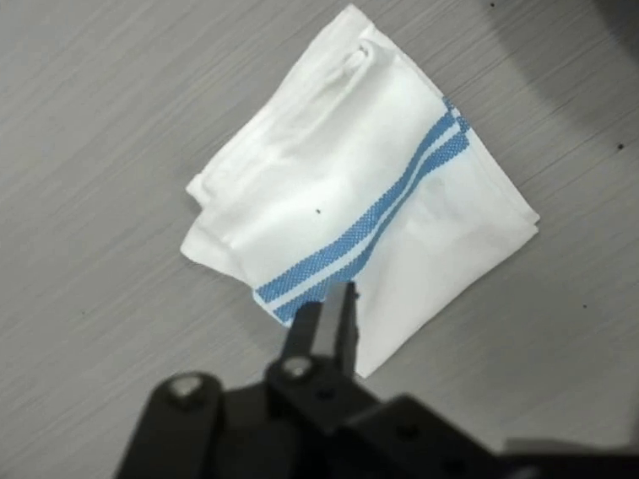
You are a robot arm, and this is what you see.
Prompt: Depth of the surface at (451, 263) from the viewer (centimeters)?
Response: 37.0 cm

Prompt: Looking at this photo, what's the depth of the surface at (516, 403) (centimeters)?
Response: 41.9 cm

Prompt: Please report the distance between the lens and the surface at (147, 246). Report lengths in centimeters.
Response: 37.7 cm

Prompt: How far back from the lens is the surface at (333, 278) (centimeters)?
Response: 36.1 cm

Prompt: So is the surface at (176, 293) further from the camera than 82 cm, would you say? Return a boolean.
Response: False

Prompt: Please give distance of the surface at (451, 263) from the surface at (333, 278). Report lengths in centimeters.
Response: 7.3 cm

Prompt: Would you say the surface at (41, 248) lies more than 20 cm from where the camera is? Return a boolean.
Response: True

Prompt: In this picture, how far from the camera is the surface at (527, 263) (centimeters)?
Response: 36.8 cm

